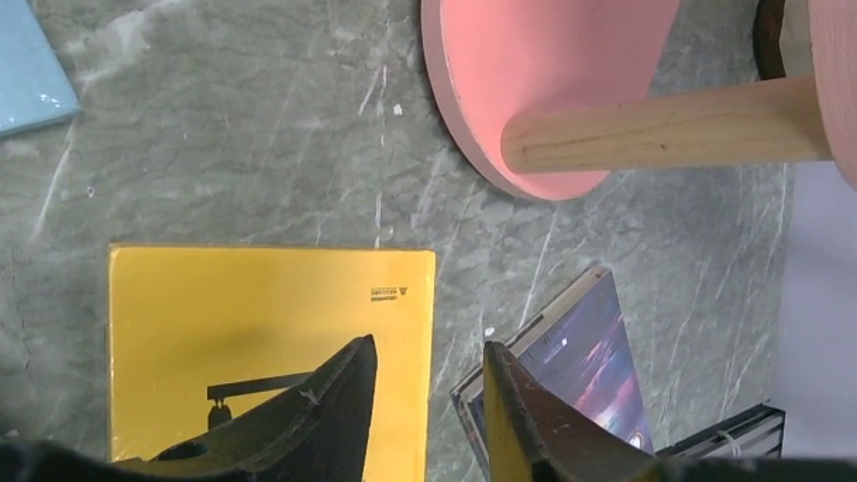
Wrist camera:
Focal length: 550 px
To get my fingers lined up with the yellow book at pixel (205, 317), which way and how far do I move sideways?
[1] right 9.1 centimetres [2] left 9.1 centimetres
2

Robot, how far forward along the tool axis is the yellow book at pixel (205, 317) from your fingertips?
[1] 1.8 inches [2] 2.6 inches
1

